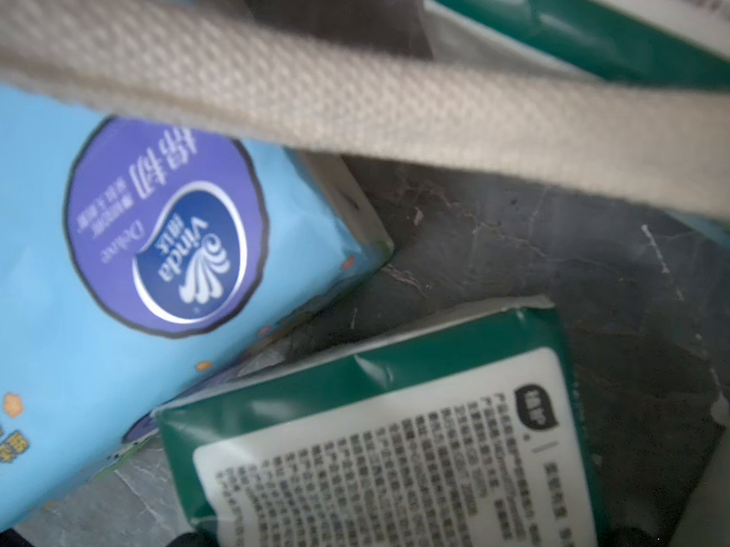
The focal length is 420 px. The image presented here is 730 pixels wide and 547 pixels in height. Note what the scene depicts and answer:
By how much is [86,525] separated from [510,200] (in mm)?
203

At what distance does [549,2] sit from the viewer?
0.07 m

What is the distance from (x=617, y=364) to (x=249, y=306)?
10.6 centimetres

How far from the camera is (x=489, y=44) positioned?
8.2 cm

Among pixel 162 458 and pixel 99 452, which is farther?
pixel 162 458

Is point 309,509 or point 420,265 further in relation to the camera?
point 420,265

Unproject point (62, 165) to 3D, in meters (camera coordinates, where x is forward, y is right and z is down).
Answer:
(0.100, -0.064, -0.021)

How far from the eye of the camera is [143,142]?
0.308 feet

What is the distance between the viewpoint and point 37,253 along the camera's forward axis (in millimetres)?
102

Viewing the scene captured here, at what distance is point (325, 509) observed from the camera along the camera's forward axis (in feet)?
0.28

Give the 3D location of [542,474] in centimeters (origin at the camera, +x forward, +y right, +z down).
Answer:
(8.0, 3.7, 3.9)

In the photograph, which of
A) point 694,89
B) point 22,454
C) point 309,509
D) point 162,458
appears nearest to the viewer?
point 694,89

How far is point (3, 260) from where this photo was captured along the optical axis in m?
0.10

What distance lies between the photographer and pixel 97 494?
0.17 m

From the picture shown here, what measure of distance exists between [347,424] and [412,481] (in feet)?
0.06

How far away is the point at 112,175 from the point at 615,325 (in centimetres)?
13.5

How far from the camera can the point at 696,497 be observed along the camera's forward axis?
4.22 inches

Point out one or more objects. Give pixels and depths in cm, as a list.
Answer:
- green-white pack (407, 490): 8.3 cm
